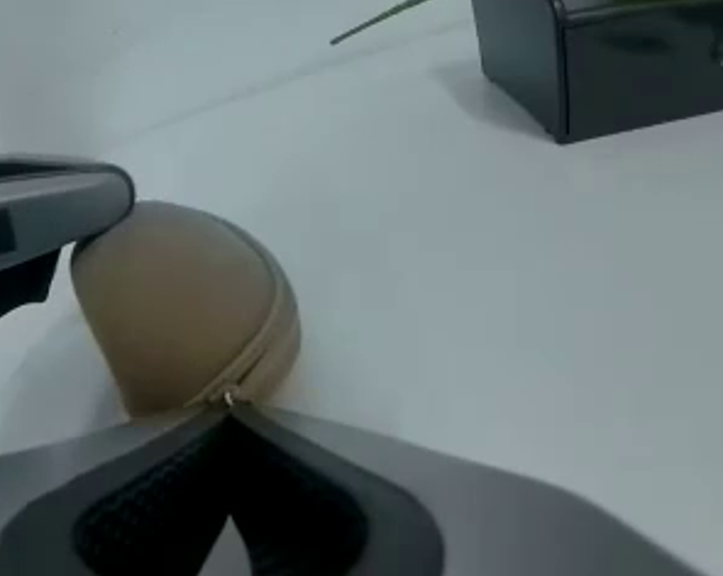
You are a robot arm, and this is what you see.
Between the spot at pixel (84, 369) and the spot at pixel (206, 89), how much farther out is the latter?
1. 12.4 cm
2. 28.3 cm
3. 18.7 cm
4. 42.7 cm
2.

What's the depth of the spot at pixel (221, 40) in this frame?
1. 64.1 cm
2. 41.3 cm
3. 99.4 cm
2.

Which of the two, the spot at pixel (453, 435) or the spot at pixel (282, 59), is further from the camera?
1. the spot at pixel (453, 435)
2. the spot at pixel (282, 59)
2.

